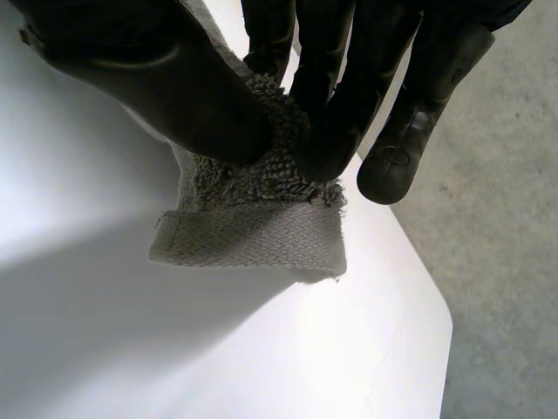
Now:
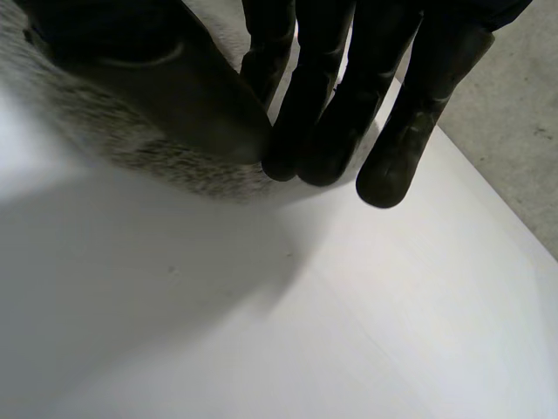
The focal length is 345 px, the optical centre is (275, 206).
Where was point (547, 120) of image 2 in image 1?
[450, 181]
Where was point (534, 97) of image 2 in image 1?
[442, 159]
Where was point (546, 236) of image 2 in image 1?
[439, 278]
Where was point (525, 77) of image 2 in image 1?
[437, 141]
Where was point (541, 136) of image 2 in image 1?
[444, 193]
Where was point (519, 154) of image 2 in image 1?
[426, 205]
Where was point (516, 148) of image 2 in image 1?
[425, 200]
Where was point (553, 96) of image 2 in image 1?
[455, 162]
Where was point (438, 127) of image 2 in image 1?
hidden
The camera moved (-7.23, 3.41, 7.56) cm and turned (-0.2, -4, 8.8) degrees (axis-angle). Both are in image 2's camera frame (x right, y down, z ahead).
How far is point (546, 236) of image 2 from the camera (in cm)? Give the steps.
In image 1: (439, 278)
Lens distortion: small
With the camera's turn undone = (439, 278) rotated by (0.2, 4, -8.8) degrees = (479, 251)
Shift in x = 479 - 546 = -67 px
Pixels from centre = 479 - 275 = 204 px
Depth = (focal length * move right - pixels from centre * move ahead) / shift = (345 * (-7.23) - 204 * 7.56) / (-67) = (-2494.35 - 1542.24) / (-67) = -4036.59 / (-67) = 60.2 cm
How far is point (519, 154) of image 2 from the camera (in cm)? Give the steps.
In image 1: (426, 205)
Lens distortion: small
With the camera's turn undone = (426, 205) rotated by (0.2, 4, -8.8) degrees = (453, 178)
Shift in x = 453 - 519 = -66 px
Pixels from centre = 453 - 275 = 178 px
Depth = (focal length * move right - pixels from centre * move ahead) / shift = (345 * (-7.23) - 178 * 7.56) / (-66) = (-2494.35 - 1345.68) / (-66) = -3840.03 / (-66) = 58.2 cm
